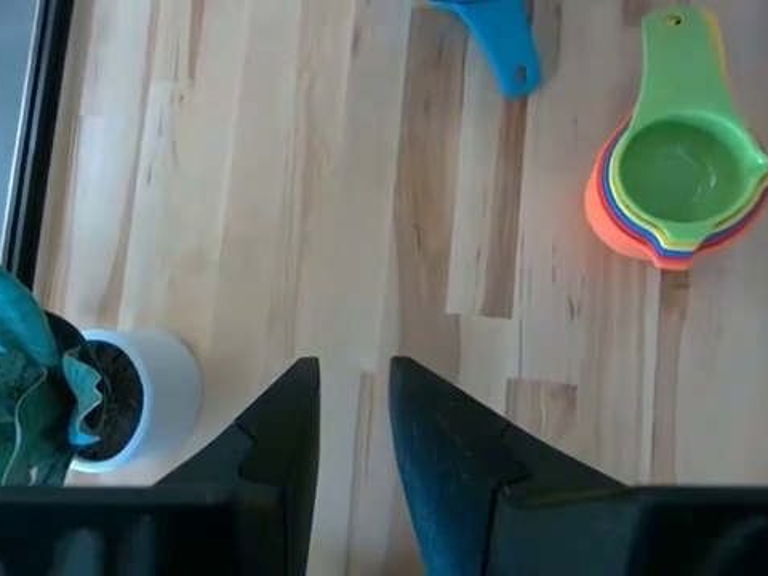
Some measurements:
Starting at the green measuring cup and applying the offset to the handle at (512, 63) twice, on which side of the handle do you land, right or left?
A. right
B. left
B. left
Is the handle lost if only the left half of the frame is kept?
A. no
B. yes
B. yes
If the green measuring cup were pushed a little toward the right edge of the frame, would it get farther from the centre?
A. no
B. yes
B. yes
